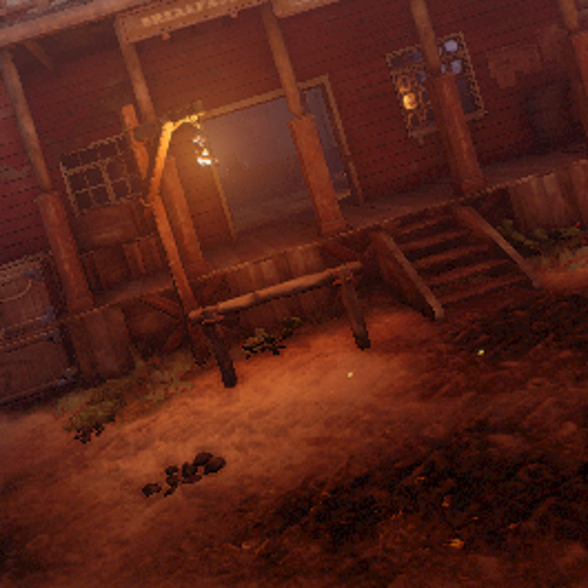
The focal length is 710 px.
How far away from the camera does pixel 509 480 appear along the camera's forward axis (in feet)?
15.8

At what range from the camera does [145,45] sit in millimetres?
11632

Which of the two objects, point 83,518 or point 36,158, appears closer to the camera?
point 83,518

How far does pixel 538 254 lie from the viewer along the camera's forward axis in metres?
10.1

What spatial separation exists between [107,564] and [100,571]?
7 cm

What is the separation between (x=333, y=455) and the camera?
573cm

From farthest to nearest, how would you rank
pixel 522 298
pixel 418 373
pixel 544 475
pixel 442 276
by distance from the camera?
pixel 442 276 > pixel 522 298 > pixel 418 373 > pixel 544 475

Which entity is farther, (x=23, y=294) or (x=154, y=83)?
(x=154, y=83)

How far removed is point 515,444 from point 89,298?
19.7 feet

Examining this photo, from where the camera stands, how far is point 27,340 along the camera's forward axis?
9.49 metres

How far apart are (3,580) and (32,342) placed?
4921 millimetres

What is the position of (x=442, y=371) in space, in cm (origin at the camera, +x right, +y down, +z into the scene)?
(128, 66, 687)

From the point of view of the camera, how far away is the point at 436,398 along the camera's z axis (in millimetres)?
6314

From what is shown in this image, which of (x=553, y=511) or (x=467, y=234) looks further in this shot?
(x=467, y=234)

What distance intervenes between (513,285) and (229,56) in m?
6.32

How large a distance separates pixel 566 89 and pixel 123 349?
8225mm

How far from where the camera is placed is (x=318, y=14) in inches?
477

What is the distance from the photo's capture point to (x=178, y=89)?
11.9 metres

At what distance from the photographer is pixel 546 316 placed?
25.0ft

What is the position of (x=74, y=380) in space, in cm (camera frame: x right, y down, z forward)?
(-308, 119, 973)

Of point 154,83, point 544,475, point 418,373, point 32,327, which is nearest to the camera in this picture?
point 544,475

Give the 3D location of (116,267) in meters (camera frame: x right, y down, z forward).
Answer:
(-2.89, -0.44, 11.19)

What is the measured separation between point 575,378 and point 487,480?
1585 millimetres
